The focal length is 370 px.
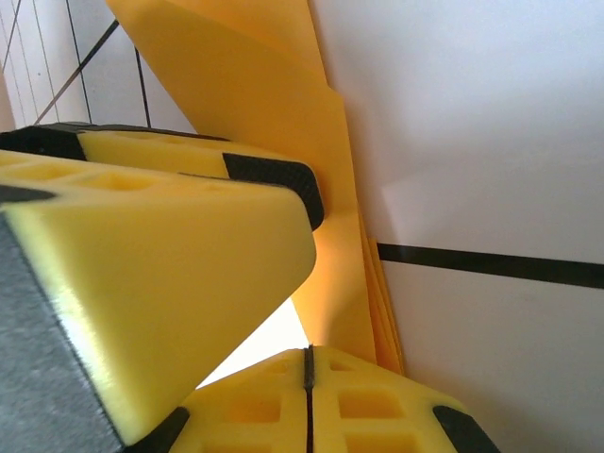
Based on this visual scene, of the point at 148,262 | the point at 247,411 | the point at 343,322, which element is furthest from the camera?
the point at 343,322

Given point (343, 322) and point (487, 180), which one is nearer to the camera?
point (487, 180)

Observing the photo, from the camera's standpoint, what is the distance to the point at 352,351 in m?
0.095

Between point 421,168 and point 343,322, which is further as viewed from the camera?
point 343,322

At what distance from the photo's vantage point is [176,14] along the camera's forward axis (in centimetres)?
10.6

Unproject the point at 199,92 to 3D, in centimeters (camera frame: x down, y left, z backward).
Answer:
(-4.2, 3.1, -11.2)

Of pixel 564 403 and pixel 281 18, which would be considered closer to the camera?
pixel 564 403

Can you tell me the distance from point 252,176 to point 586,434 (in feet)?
0.260

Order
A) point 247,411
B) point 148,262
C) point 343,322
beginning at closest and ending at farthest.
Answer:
point 148,262, point 247,411, point 343,322

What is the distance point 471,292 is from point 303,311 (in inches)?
1.93

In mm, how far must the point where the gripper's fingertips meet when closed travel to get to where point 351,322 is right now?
15

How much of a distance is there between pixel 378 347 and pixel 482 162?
49mm

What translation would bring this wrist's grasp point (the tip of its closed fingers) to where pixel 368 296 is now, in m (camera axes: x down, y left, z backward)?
(-0.019, -0.014, 0.004)

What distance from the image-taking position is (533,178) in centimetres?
6.0

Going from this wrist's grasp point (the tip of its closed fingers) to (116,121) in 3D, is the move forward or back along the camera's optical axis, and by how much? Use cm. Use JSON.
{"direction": "forward", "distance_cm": 11.3}

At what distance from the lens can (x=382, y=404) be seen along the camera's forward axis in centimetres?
7.0

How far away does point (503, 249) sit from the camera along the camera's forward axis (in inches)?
2.59

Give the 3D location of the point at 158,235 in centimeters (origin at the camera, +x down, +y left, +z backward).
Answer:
(0.1, 1.9, -4.9)

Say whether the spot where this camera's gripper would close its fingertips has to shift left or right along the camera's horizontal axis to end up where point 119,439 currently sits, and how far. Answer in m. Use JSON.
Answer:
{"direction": "left", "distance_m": 0.027}

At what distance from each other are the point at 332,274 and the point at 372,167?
0.029 metres

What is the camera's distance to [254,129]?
0.341 feet

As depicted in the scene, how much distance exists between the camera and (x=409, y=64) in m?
0.072

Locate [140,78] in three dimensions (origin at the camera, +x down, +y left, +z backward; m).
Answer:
(-0.070, 0.075, -0.171)

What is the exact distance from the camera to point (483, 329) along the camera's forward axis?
0.234ft

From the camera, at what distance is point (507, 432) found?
0.235 ft

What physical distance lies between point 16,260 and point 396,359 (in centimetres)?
7.5

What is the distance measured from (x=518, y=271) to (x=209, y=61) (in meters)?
0.094
